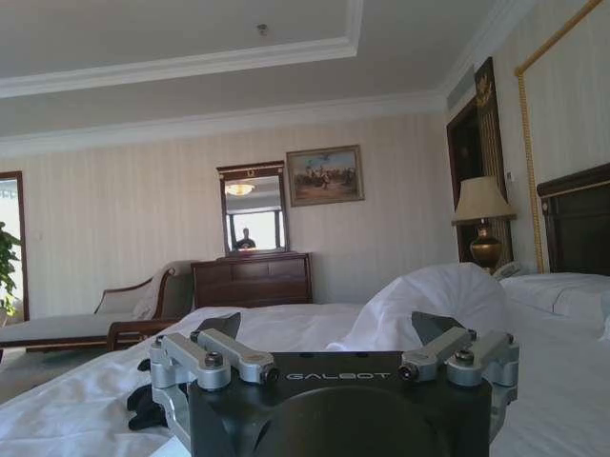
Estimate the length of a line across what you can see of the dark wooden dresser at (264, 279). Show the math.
True span ≈ 112.7 cm
Opposite edges: (194, 285), (310, 276)
Span in the image = √((310 − 194)² + (285 − 276)²) = 116 px
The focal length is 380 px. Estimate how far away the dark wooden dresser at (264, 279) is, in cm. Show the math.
Depth = focal length × true span ÷ span in the image = 380 × 112.7 ÷ 116 = 369.2 cm
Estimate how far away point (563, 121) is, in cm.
203.7
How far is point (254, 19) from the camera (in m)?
2.689
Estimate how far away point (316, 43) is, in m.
3.061
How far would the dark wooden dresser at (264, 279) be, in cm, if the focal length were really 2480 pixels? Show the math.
Depth = focal length × true span ÷ span in the image = 2480 × 112.7 ÷ 116 = 2409.4 cm
